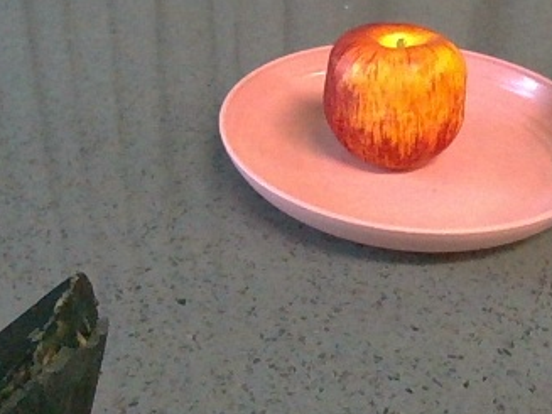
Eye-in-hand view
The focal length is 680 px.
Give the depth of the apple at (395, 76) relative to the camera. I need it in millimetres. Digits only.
305
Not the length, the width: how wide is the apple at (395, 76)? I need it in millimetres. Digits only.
67
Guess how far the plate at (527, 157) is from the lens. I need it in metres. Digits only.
0.348
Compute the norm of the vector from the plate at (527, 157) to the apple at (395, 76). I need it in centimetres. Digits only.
9.3
